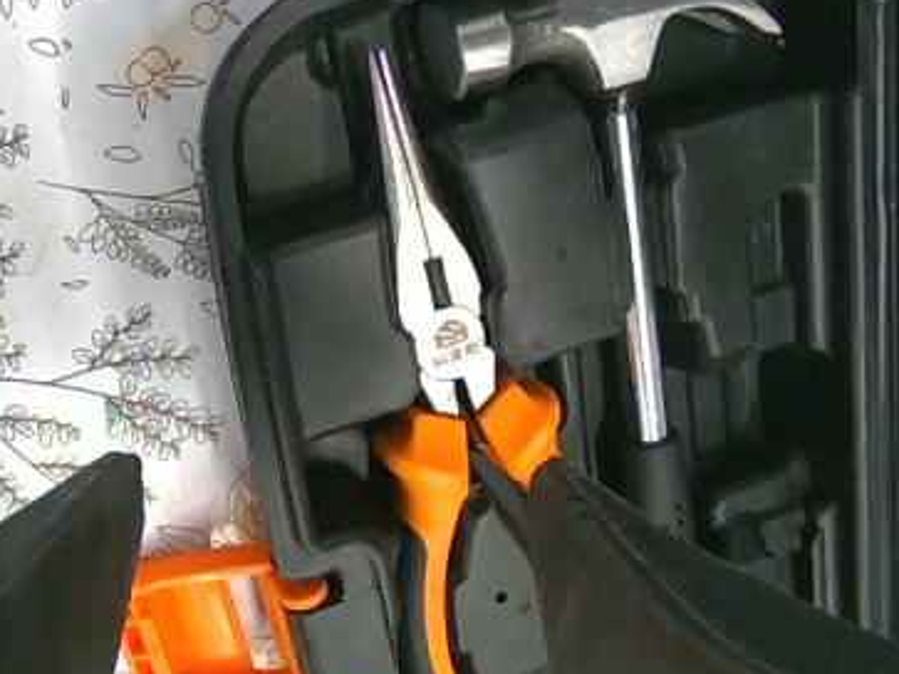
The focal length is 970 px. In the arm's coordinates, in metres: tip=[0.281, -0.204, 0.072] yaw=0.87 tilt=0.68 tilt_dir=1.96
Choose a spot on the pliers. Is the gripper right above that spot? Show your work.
Pliers: pixel (474, 397)
Where the gripper would land: (272, 410)
Error right in the picture ≈ 0.045 m
Error up in the picture ≈ -0.005 m
Picture right, in the arm's axes = (cos(yaw), sin(yaw)) = (cos(0.87), sin(0.87)) = (0.645, 0.764)
Picture up, in the arm's axes = (-sin(yaw), cos(yaw)) = (-0.764, 0.645)
Move = error right × picture right + error up × picture up = 0.045 × (0.645, 0.764) + (-0.005) × (-0.764, 0.645) = (0.033, 0.031) m
Goal = tip + move = (0.281, -0.204) + (0.033, 0.031) = (0.314, -0.173) m
Distance to move = √(0.033² + 0.031²) = 0.045 m
Lined up (within 0.02 m)? 0.045 ≥ 0.02, so no
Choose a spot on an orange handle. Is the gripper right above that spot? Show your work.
Orange handle: pixel (424, 447)
Where the gripper would land: (272, 410)
Error right in the picture ≈ 0.032 m
Error up in the picture ≈ -0.013 m
Picture right, in the arm's axes = (cos(yaw), sin(yaw)) = (cos(0.87), sin(0.87)) = (0.645, 0.764)
Picture up, in the arm's axes = (-sin(yaw), cos(yaw)) = (-0.764, 0.645)
Move = error right × picture right + error up × picture up = 0.032 × (0.645, 0.764) + (-0.013) × (-0.764, 0.645) = (0.031, 0.016) m
Goal = tip + move = (0.281, -0.204) + (0.031, 0.016) = (0.312, -0.188) m
Distance to move = √(0.031² + 0.016²) = 0.035 m
Lined up (within 0.02 m)? 0.035 ≥ 0.02, so no
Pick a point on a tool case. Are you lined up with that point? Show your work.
Tool case: pixel (786, 149)
Where the gripper would land: (272, 410)
Error right in the picture ≈ 0.114 m
Error up in the picture ≈ 0.044 m
Picture right, in the arm's axes = (cos(yaw), sin(yaw)) = (cos(0.87), sin(0.87)) = (0.645, 0.764)
Picture up, in the arm's axes = (-sin(yaw), cos(yaw)) = (-0.764, 0.645)
Move = error right × picture right + error up × picture up = 0.114 × (0.645, 0.764) + 0.044 × (-0.764, 0.645) = (0.040, 0.115) m
Goal = tip + move = (0.281, -0.204) + (0.040, 0.115) = (0.321, -0.089) m
Distance to move = √(0.040² + 0.115²) = 0.122 m
Lined up (within 0.02 m)? 0.122 ≥ 0.02, so no
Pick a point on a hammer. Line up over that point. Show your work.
Hammer: pixel (593, 21)
Where the gripper would land: (272, 410)
Error right in the picture ≈ 0.065 m
Error up in the picture ≈ 0.069 m
Picture right, in the arm's axes = (cos(yaw), sin(yaw)) = (cos(0.87), sin(0.87)) = (0.645, 0.764)
Picture up, in the arm's axes = (-sin(yaw), cos(yaw)) = (-0.764, 0.645)
Move = error right × picture right + error up × picture up = 0.065 × (0.645, 0.764) + 0.069 × (-0.764, 0.645) = (-0.011, 0.094) m
Goal = tip + move = (0.281, -0.204) + (-0.011, 0.094) = (0.270, -0.110) m
Distance to move = √((-0.011)² + 0.094²) = 0.095 m
Lined up already (within 0.02 m)? 0.095 ≥ 0.02, so no
